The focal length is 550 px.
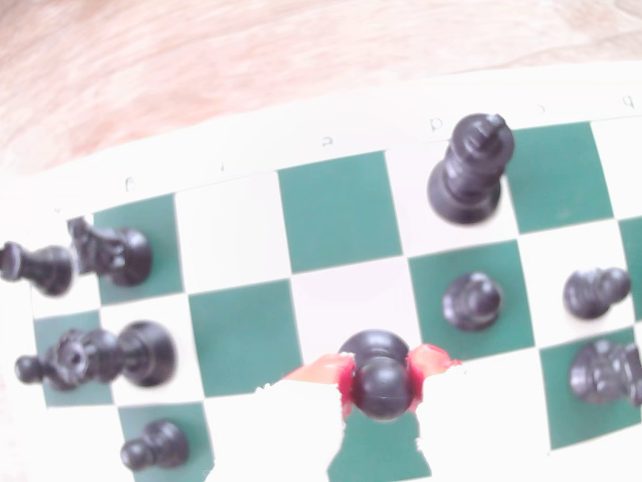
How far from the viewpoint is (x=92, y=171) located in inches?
7.84

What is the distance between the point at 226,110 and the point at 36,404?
14.4 cm

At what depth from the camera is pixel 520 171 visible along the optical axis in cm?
17.5

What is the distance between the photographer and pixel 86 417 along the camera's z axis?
0.608ft

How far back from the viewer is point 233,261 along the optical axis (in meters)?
0.185

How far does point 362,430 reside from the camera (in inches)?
6.70

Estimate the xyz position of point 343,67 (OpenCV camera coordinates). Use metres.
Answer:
(0.007, -0.063, 0.190)

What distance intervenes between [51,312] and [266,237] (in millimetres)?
96

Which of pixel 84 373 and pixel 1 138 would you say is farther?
pixel 1 138

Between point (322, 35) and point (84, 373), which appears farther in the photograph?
point (322, 35)

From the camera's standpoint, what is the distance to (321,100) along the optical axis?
0.619 feet

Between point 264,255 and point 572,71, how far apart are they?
13.1 centimetres

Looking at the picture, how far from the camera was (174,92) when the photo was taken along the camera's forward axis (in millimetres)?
199

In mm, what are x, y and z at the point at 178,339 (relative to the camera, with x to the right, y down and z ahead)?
(-50, 34, 184)

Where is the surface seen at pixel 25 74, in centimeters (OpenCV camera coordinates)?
(-14.7, -8.2, 21.7)

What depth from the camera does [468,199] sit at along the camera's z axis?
0.527 ft

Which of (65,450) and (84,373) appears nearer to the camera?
(84,373)

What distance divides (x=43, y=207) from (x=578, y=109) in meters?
0.213

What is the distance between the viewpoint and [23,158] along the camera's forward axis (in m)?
0.208

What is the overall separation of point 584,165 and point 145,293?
162 millimetres

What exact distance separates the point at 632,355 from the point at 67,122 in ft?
0.741
